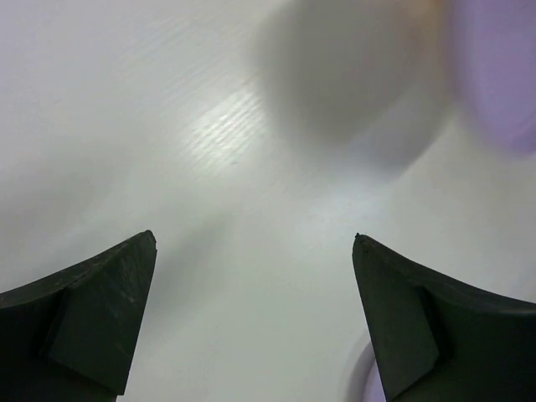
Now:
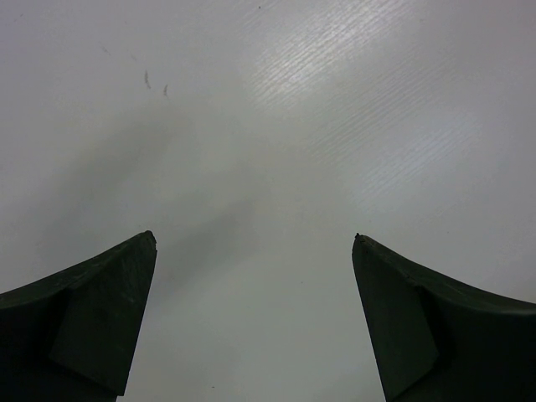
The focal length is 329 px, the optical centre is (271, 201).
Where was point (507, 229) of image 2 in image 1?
hidden
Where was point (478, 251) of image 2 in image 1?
hidden
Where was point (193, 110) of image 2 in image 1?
[181, 263]
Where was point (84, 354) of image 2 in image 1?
on the gripper
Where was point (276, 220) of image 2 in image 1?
[270, 351]
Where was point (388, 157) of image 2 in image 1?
hidden
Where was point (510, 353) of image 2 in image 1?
on the gripper
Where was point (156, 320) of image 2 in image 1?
out of view
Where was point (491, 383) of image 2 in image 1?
on the gripper
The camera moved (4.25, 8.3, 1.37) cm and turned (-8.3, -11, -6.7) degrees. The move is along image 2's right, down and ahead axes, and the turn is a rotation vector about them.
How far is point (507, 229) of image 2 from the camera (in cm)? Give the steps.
In image 1: hidden, so can't triangulate
Depth by eye ≈ 35.8 cm
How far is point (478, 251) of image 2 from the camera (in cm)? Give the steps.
In image 1: hidden, so can't triangulate
Depth by eye ≈ 36.0 cm
